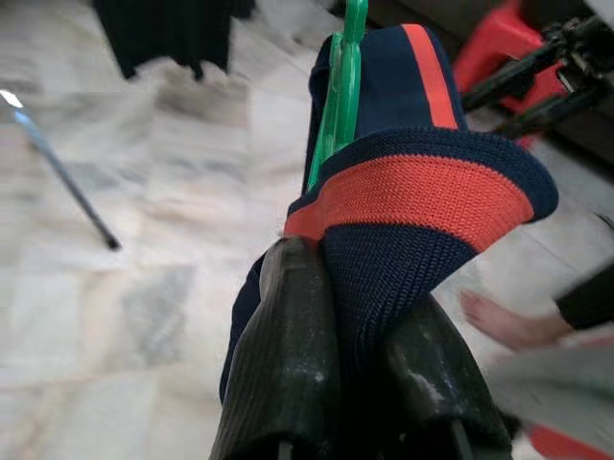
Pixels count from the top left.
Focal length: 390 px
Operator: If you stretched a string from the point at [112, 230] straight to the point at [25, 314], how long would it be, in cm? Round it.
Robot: 26 cm
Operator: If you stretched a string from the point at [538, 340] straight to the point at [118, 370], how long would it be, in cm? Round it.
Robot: 96 cm
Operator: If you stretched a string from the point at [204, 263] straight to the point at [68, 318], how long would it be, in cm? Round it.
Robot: 32 cm
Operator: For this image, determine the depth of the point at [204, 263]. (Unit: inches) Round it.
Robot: 38 in
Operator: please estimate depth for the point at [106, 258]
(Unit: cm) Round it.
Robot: 93 cm
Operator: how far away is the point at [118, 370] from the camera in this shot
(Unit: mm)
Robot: 807 mm
